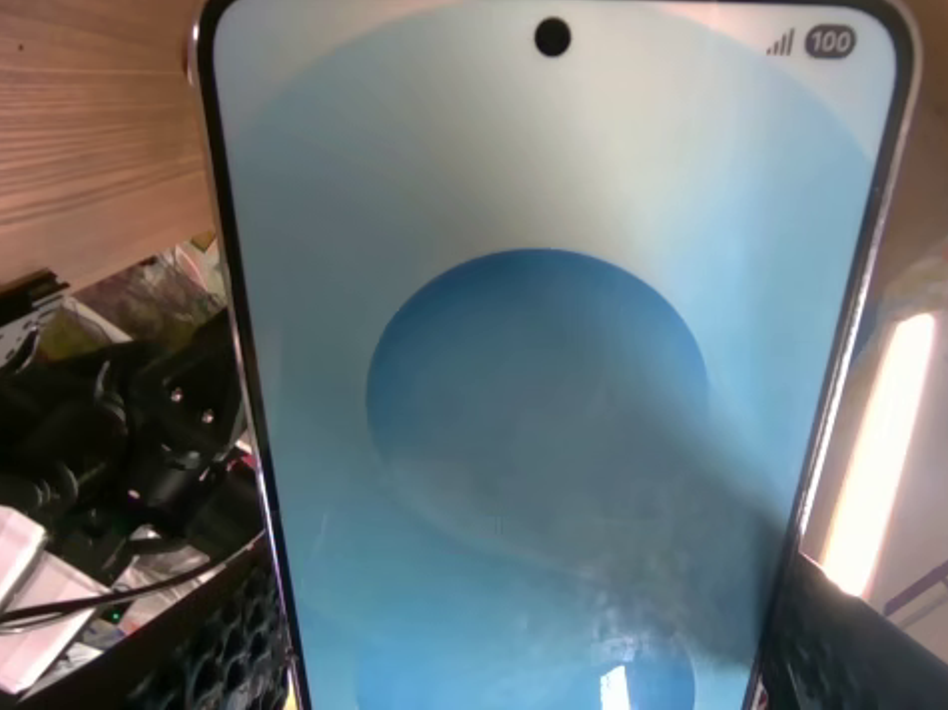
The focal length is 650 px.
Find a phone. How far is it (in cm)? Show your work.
Pixel: (551, 184)
Edge pixels: (240, 351), (847, 351)
Size in pixels = 847 - 240 = 607 px
Physical size ~ 7.0 cm
Distance = focal length * physical size / size in pixels = 650 * 7.0 / 607 = 7.5 cm
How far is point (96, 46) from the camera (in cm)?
39.6
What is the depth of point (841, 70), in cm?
6.3
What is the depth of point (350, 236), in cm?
7.1
